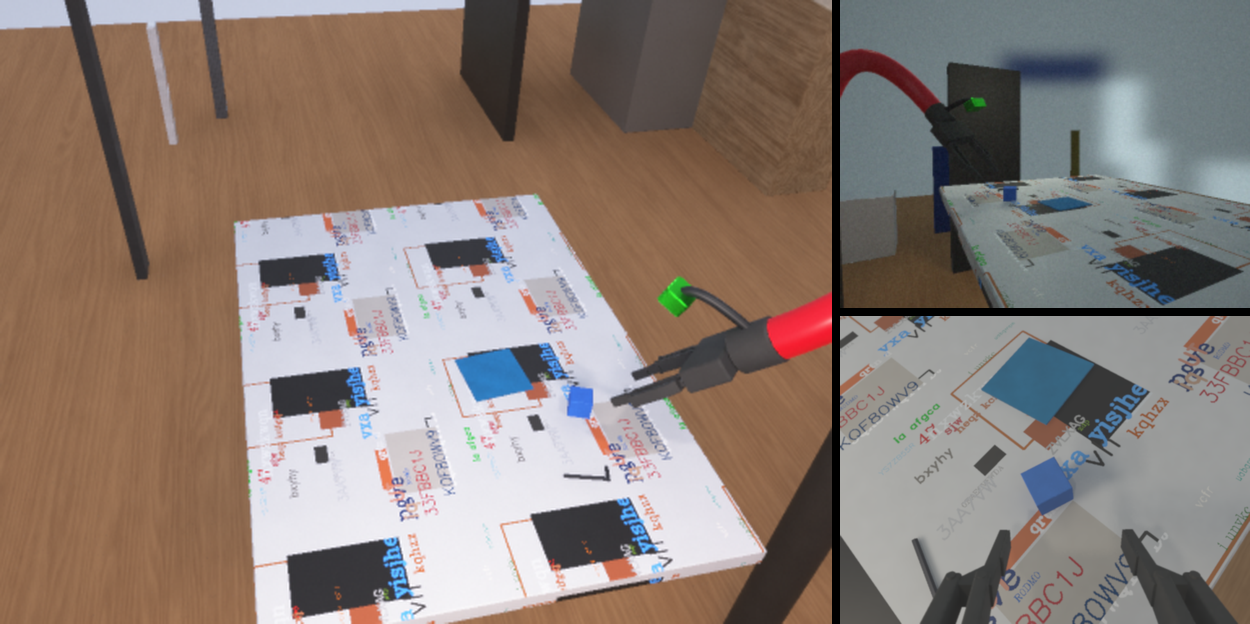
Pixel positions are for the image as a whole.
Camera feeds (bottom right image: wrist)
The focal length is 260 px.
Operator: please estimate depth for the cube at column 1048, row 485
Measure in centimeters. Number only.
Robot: 21.8
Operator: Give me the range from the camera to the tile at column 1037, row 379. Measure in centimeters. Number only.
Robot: 30.8
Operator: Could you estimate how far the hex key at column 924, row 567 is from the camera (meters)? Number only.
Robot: 0.233
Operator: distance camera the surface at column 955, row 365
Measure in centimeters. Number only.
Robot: 33.9
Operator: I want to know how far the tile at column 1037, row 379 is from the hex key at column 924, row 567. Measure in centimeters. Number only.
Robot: 23.1
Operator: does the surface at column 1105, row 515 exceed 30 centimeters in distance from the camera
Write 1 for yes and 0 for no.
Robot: 0
